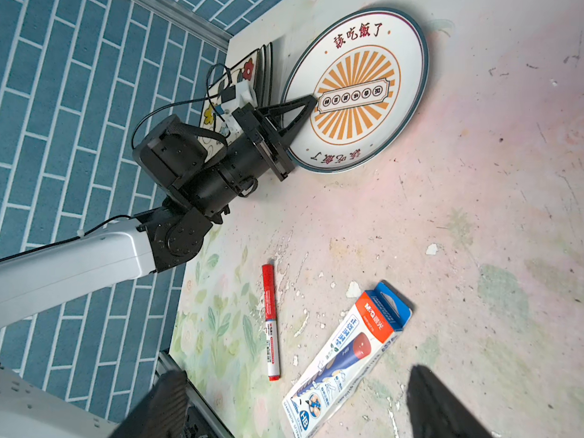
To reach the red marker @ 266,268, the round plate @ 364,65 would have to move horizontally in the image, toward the left.
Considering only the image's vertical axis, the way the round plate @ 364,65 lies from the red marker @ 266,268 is up.
